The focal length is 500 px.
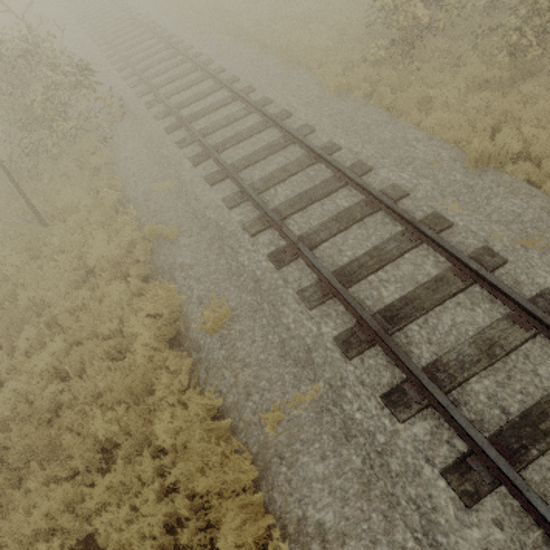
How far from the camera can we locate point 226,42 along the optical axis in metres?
16.3

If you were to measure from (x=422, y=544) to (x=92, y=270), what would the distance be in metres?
8.06

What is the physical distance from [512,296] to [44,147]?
1278 centimetres

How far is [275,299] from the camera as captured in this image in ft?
24.0

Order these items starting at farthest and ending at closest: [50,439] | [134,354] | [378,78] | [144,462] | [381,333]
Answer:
[378,78] → [134,354] → [50,439] → [144,462] → [381,333]

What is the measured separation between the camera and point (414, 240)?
717cm

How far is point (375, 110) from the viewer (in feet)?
34.6

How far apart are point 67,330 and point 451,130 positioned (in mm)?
7860

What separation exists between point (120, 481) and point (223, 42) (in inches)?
558

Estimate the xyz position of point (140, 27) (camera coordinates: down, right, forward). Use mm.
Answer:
(-9931, -5371, 19625)

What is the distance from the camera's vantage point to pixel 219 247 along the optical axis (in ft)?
28.5

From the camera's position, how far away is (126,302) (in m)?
8.85

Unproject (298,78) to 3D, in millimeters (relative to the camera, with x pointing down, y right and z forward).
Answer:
(-5101, 611, 12667)

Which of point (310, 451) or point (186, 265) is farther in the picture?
point (186, 265)

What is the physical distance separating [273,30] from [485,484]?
1570 cm

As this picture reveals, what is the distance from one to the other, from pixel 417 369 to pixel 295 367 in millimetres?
1651

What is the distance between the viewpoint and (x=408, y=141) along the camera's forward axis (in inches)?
367

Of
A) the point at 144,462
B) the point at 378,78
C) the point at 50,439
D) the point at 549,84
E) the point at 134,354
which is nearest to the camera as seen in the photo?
the point at 144,462

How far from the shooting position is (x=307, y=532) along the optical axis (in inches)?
202

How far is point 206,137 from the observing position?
37.6 ft

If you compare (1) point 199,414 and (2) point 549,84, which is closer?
(1) point 199,414

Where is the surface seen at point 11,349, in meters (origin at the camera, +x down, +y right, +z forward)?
(1.31, -4.69, 8.95)

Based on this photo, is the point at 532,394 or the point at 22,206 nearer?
the point at 532,394
